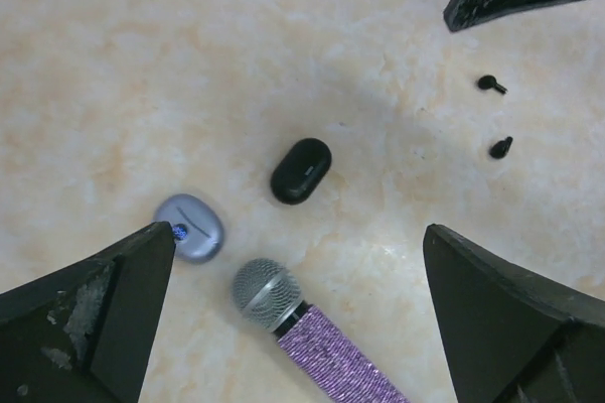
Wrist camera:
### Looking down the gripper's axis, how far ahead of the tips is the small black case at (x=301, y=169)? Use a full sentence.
The gripper's remaining advance to be level with the small black case is 17.0cm.

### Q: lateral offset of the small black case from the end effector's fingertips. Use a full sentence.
The off-center distance of the small black case from the gripper centerline is 0.5cm to the right.

